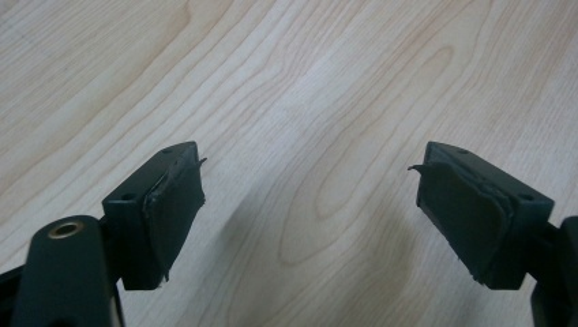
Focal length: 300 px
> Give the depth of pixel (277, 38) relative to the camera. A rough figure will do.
6 inches
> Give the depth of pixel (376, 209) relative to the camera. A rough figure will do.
5 inches
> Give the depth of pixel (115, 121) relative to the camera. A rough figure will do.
6 inches
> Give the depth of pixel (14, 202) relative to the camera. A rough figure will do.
5 inches
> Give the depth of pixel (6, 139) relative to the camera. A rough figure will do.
6 inches
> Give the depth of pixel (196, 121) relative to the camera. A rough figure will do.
6 inches
